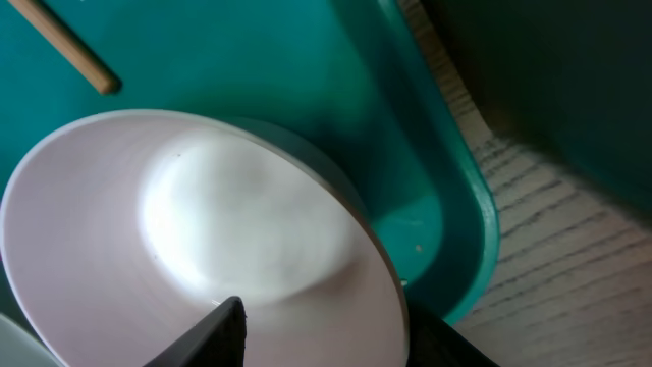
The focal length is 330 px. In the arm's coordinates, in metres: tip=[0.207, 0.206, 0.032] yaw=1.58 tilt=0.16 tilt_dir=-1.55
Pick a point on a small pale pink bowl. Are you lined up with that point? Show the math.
Small pale pink bowl: at (204, 224)
Going straight down, the gripper lands at: (339, 231)
Error right in the image ≈ -0.052 m
Error up in the image ≈ 0.002 m
Image right, in the arm's axes = (cos(yaw), sin(yaw)) = (cos(1.58), sin(1.58)) = (-0.009, 1.000)
Image up, in the arm's axes = (-sin(yaw), cos(yaw)) = (-1.000, -0.009)
Move = error right × image right + error up × image up = -0.052 × (-0.009, 1.000) + 0.002 × (-1.000, -0.009) = (-0.002, -0.052) m
Goal = tip + move = (0.207, 0.206) + (-0.002, -0.052) = (0.205, 0.154) m
Distance to move = √((-0.002)² + (-0.052)²) = 0.052 m
Lined up (within 0.02 m)? 0.052 ≥ 0.02, so no
